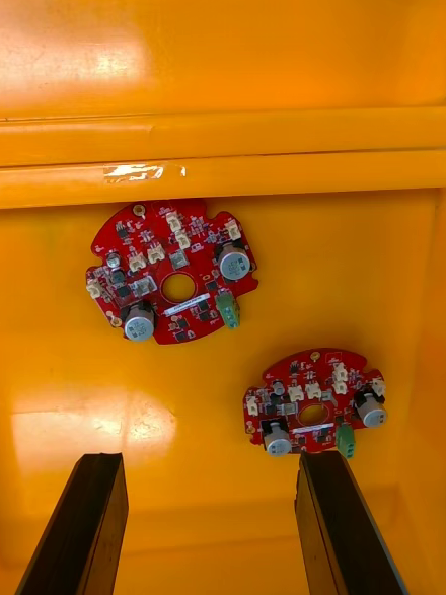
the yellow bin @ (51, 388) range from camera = 0.251 meters
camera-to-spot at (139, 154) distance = 0.146 meters
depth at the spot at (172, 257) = 0.216 meters
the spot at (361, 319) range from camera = 0.254 meters
